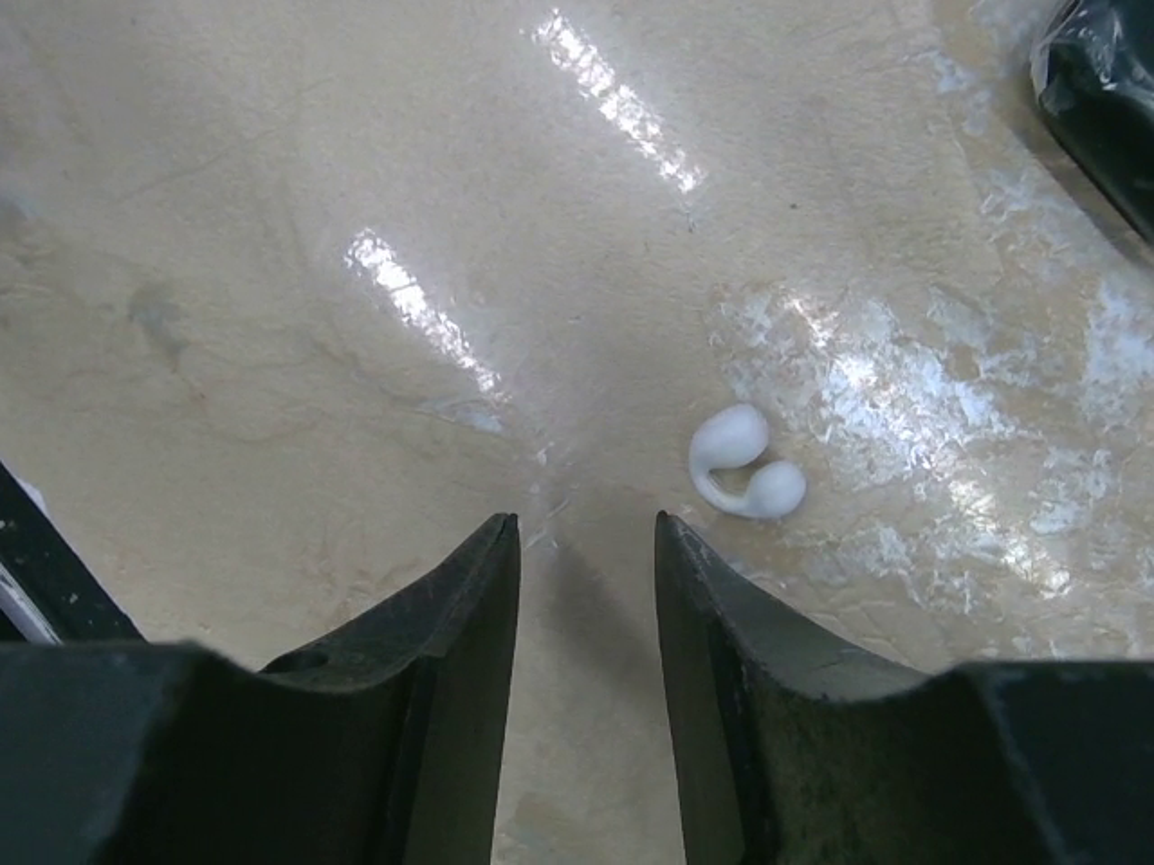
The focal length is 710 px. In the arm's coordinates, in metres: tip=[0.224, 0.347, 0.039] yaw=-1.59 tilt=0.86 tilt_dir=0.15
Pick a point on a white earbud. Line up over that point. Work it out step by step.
White earbud: pixel (729, 437)
Going straight down, the gripper lands at: (605, 512)
Offset right in the image ≈ 0.030 m
Offset up in the image ≈ 0.019 m
Image right, in the arm's axes = (cos(yaw), sin(yaw)) = (cos(-1.59), sin(-1.59)) = (-0.019, -1.000)
Image up, in the arm's axes = (-sin(yaw), cos(yaw)) = (1.000, -0.019)
Move = offset right * image right + offset up * image up = 0.030 * (-0.019, -1.000) + 0.019 * (1.000, -0.019) = (0.018, -0.030) m
New position = tip + move = (0.224, 0.347) + (0.018, -0.030) = (0.242, 0.317) m
Length of the move = sqrt(0.018^2 + (-0.030)^2) = 0.035 m
Lined up before moving (within 0.02 m)? 0.035 >= 0.02, so no
